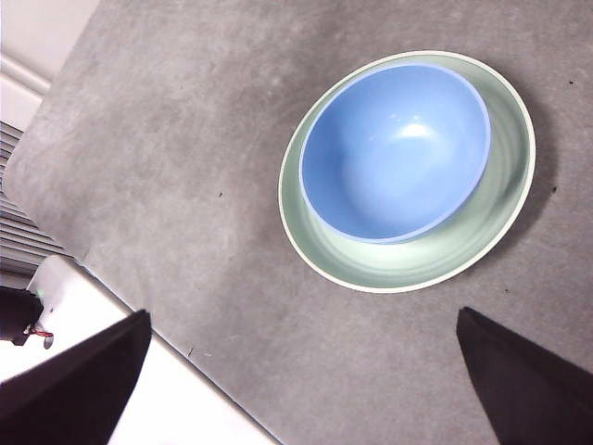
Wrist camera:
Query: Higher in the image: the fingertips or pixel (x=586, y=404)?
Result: the fingertips
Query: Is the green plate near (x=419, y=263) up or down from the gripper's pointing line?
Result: down
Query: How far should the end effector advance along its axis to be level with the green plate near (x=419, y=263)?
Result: 173 millimeters
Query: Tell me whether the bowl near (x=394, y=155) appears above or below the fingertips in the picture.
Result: above
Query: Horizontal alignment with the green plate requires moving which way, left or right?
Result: right
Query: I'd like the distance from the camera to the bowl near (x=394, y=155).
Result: 349 millimeters
